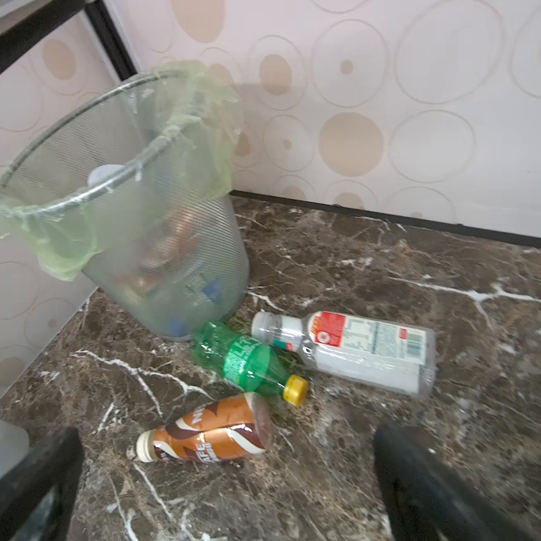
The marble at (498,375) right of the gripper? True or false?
true

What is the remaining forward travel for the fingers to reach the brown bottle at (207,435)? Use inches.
Estimated 6 inches.

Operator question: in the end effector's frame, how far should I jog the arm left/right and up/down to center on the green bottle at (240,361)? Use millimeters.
The alignment correction needed for the green bottle at (240,361) in the gripper's frame is 15 millimeters to the right and 168 millimeters down.

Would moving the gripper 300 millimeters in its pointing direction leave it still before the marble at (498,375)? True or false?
false

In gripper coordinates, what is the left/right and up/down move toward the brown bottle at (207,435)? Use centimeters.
The alignment correction needed for the brown bottle at (207,435) in the end effector's frame is 2 centimeters to the left and 21 centimeters down.

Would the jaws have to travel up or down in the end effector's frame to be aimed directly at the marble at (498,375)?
In the end effector's frame, pointing straight at the marble at (498,375) requires the gripper to move down.

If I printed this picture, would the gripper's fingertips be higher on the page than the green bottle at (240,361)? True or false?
False.

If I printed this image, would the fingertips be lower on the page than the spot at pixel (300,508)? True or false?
False.

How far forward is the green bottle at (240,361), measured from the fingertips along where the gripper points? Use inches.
Close to 9 inches.

